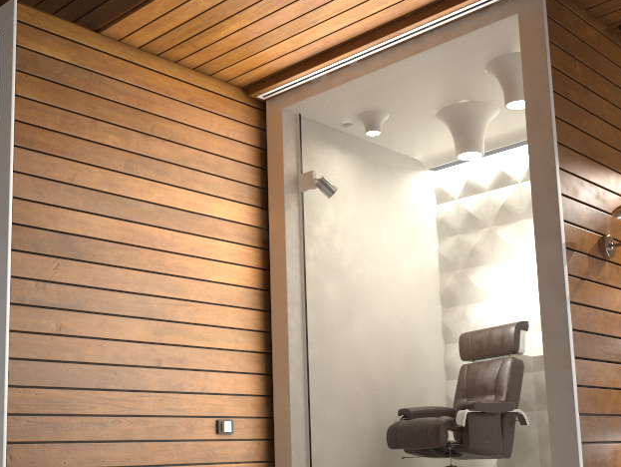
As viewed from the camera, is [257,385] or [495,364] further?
[495,364]

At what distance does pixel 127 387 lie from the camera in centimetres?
470

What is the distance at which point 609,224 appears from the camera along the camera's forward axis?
468 cm

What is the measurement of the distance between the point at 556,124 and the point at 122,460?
2.82 m

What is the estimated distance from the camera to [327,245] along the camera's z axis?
5.85 m

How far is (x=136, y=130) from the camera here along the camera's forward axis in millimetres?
5107

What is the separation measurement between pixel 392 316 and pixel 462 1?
7.72 ft

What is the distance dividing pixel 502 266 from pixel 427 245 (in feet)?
2.03

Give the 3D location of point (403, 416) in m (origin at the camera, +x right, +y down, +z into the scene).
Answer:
(0.61, 1.21, 5.74)

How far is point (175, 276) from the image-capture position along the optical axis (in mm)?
5119

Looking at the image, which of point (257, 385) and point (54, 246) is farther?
point (257, 385)

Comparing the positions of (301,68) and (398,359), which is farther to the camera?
(398,359)

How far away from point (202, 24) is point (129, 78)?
54cm

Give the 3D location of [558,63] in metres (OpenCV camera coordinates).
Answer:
(1.27, -0.86, 4.56)

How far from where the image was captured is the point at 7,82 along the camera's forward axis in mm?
4617

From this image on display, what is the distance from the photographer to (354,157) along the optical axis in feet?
20.5

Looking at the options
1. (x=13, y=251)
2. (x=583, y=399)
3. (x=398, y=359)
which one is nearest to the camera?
(x=583, y=399)

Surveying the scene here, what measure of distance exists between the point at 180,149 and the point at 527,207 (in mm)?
2545

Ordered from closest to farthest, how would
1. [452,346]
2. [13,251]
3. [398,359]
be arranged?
[13,251], [398,359], [452,346]

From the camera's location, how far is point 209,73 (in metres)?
5.58

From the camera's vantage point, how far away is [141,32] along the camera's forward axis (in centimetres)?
505

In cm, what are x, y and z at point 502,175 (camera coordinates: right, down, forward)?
(141, -42, 650)

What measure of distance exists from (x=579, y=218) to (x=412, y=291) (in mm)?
2165
